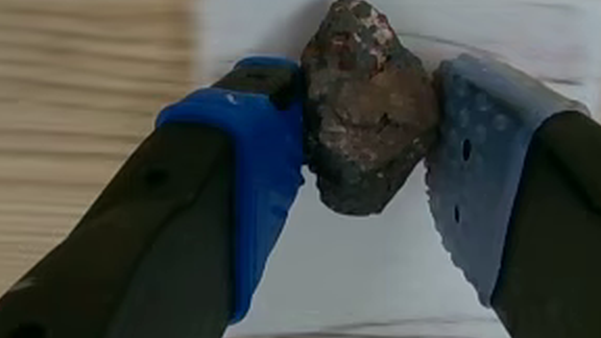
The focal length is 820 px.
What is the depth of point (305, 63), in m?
0.131
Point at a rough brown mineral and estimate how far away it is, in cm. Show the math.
Position in the image: (362, 126)
Opposite edges: (305, 106), (436, 100)
Apparent size = sqrt((436 - 305)**2 + (106 - 100)**2) = 131 px
Real size ~ 2.2 cm
Depth = focal length * real size / apparent size = 820 * 2.2 / 131 = 13.8 cm
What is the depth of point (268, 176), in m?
0.127
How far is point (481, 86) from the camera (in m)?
0.130
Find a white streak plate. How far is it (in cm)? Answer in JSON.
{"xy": [389, 328], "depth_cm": 14.6}
